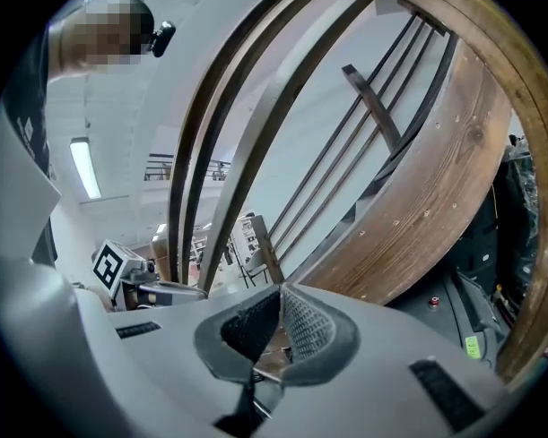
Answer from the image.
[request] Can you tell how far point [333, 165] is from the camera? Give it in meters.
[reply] About 1.5 meters.
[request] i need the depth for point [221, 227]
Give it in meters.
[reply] It's 0.4 meters away.
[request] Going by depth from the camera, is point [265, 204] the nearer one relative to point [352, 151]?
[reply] No
